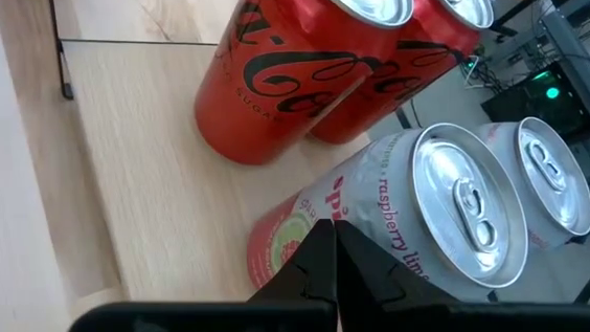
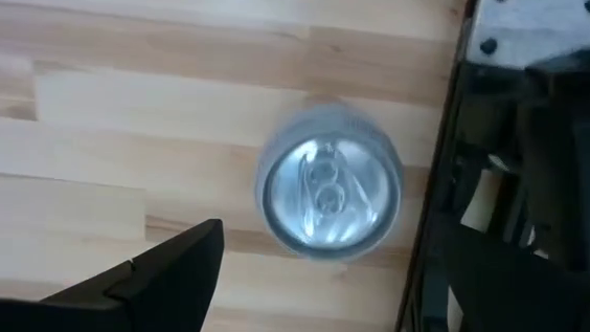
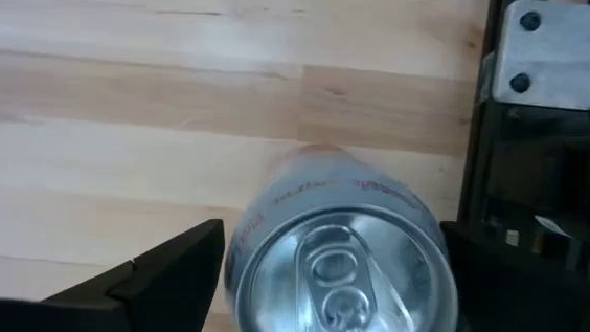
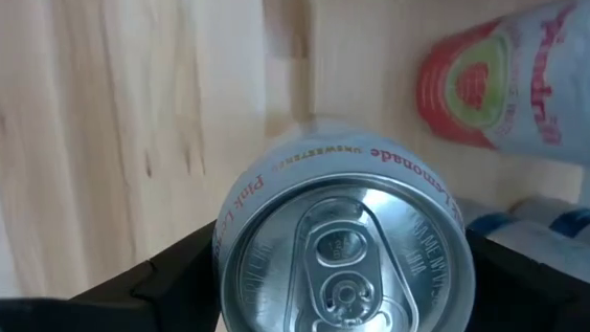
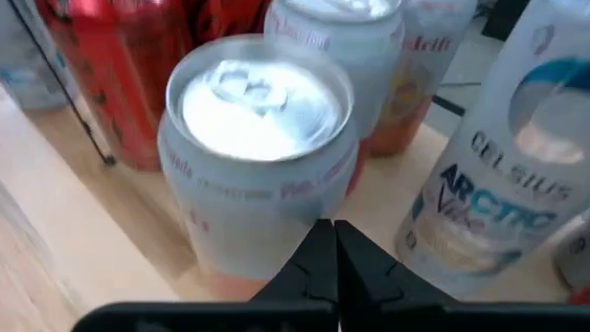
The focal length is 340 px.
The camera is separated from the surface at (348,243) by 8cm.
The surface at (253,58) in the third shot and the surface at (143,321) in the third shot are 17cm apart.
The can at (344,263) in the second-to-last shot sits 8cm from the camera.
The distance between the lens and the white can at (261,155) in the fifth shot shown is 10cm.
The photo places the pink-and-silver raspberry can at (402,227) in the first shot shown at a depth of 9cm.
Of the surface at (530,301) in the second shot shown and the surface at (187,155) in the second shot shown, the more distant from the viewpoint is the surface at (187,155) in the second shot shown.
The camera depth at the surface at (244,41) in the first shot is 14cm.
